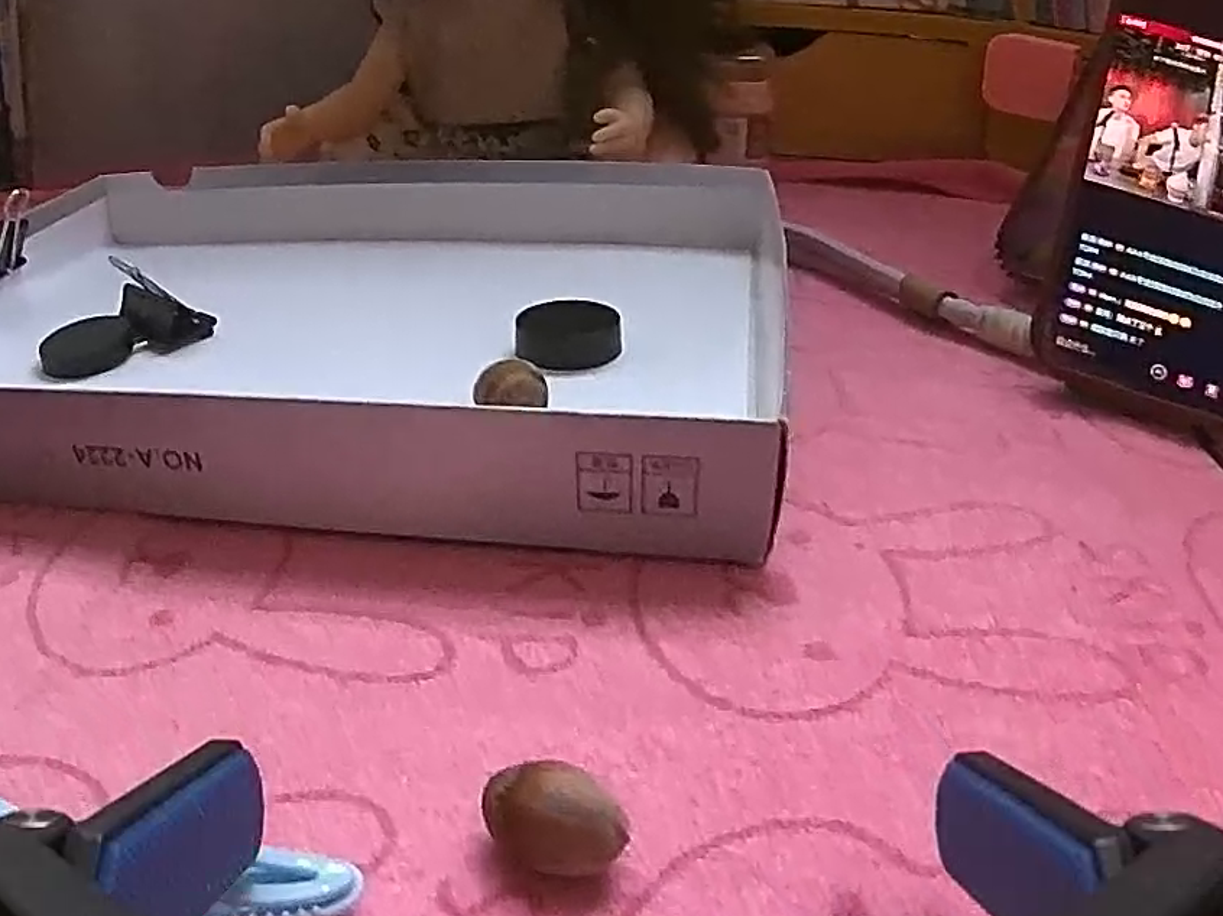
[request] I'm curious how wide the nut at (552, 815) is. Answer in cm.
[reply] Approximately 2.2 cm.
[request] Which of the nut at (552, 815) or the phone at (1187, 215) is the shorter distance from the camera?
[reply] The nut.
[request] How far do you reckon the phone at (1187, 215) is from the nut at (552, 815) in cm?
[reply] Approximately 26.9 cm.
